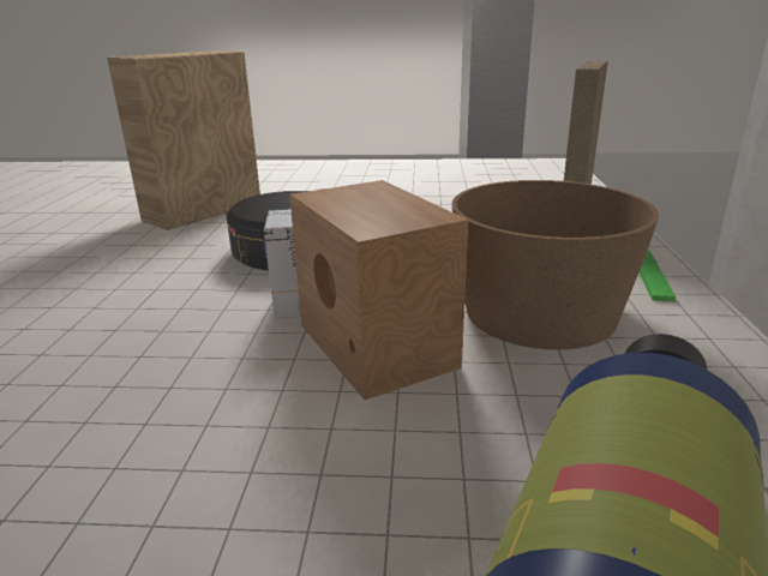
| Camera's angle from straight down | 65 degrees |
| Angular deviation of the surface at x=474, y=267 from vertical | 9 degrees |
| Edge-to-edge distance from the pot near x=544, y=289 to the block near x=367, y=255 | 20 millimetres |
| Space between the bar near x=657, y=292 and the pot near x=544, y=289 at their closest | 27 millimetres |
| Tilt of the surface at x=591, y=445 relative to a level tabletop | 26 degrees |
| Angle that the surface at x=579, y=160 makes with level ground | 90 degrees |
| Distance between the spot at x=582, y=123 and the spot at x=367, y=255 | 253 millimetres |
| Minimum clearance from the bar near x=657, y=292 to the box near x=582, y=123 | 45 millimetres |
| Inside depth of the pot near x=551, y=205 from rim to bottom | 60 millimetres |
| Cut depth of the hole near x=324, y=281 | 7 millimetres |
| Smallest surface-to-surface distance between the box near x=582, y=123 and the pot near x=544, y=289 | 82 millimetres |
